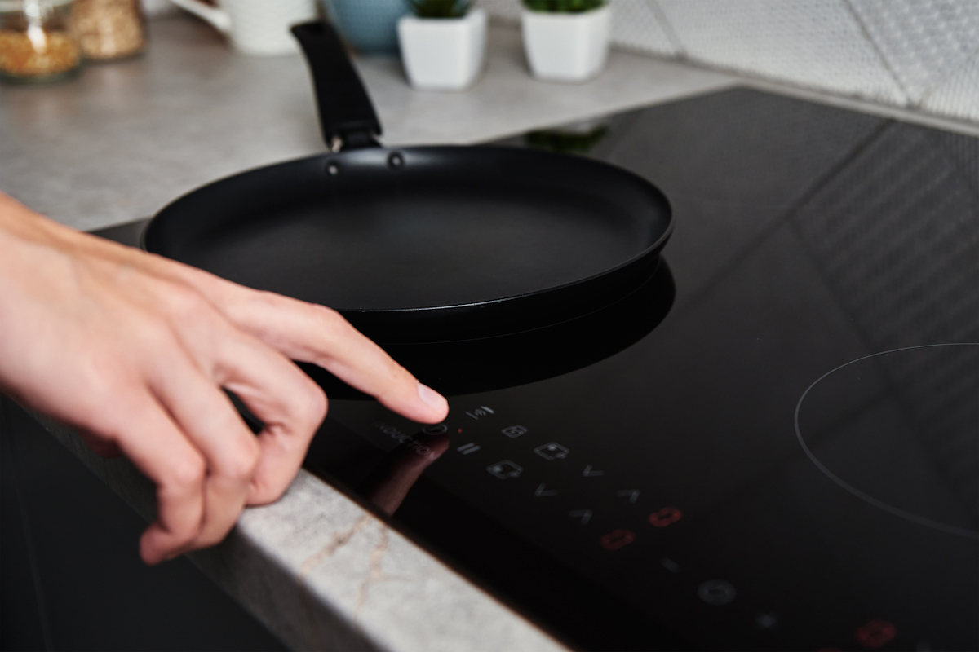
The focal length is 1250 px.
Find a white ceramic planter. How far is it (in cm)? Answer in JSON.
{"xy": [442, 50], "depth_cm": 90.0}
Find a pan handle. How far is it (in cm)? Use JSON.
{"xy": [338, 90], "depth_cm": 71.7}
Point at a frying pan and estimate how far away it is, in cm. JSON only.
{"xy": [421, 226], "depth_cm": 64.3}
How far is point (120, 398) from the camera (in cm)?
41.1
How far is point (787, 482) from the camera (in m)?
0.448
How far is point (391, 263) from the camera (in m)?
0.595
